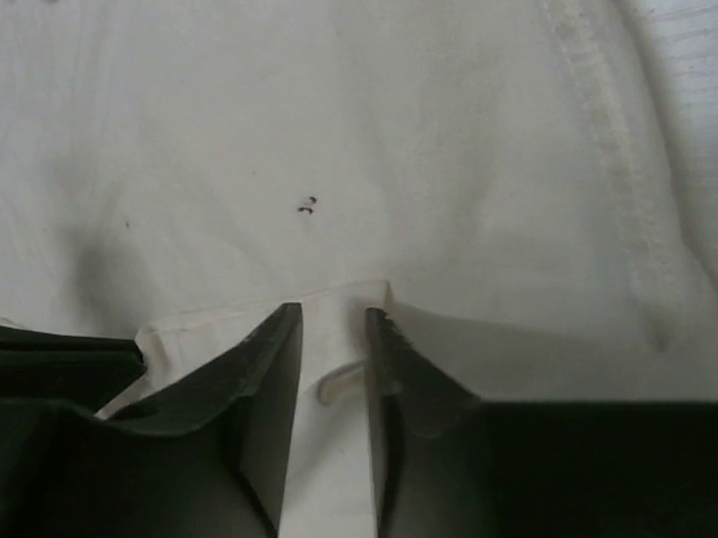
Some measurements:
[request] Need the farther of point (445, 141) and point (601, 127) from the camera. Tell me briefly.
[reply] Point (445, 141) is the more distant one.
[request] Tell me how far it is between point (445, 141) and point (505, 68). Round it. Tell me briefly.
[reply] Close to 1 inch.
[request] Between point (569, 259) and point (626, 478), which is nearer the lens? Tell me briefly.
[reply] The nearer one is point (626, 478).
[request] Tell me how far into the scene point (251, 357) sits, measured from the camera. Round it. Tell me briefly.
[reply] I'd say 4 inches.
[request] What's the distance from my viewpoint to point (81, 97)? Round it. Tell me briefly.
[reply] It's roughly 10 inches from the lens.
